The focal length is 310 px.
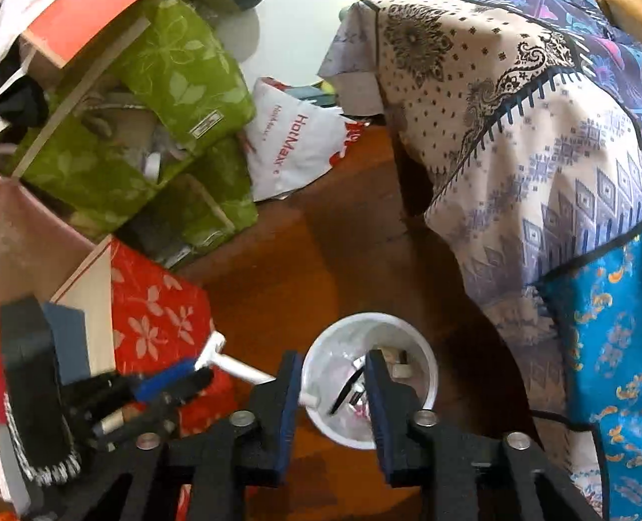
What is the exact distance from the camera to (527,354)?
0.682 feet

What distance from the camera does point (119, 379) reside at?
18.0cm

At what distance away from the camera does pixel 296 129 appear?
0.696 metres

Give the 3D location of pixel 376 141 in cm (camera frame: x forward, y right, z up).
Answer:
(81.1, 15.3, 33.5)

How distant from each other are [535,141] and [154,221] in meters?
0.763

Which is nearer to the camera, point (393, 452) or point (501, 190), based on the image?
point (393, 452)

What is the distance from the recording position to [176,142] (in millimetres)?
465

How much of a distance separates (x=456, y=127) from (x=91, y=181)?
56.4cm

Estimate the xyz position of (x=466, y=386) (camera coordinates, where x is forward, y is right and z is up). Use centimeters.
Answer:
(48.8, 26.8, -22.9)

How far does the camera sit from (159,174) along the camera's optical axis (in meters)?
0.506

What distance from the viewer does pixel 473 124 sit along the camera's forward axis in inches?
7.75

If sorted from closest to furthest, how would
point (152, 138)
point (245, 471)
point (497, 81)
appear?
point (245, 471) < point (497, 81) < point (152, 138)

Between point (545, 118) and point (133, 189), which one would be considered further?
point (133, 189)

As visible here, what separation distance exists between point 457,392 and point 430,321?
0.149m

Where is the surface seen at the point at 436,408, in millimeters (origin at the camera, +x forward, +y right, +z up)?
(488, 211, -267)

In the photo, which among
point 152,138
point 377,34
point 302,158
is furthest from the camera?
point 302,158

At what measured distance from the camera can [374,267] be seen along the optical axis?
0.656 m

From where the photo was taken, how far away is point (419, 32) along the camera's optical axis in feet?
0.712

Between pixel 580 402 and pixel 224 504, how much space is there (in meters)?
0.224

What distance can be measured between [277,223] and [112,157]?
0.454 meters

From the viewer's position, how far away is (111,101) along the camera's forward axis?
0.357 metres

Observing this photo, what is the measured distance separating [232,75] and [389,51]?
281 millimetres

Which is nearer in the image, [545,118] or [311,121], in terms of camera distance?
[545,118]
